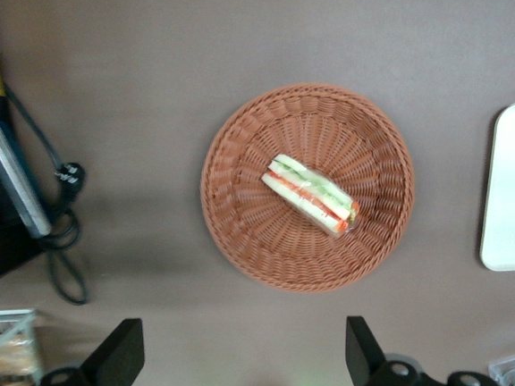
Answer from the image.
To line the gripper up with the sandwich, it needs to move 0.04 m right.
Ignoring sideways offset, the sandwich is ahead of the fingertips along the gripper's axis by 0.28 m.
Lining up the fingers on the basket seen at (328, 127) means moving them 0.07 m right and 0.11 m up.
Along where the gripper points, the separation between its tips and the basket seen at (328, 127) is 0.36 m.
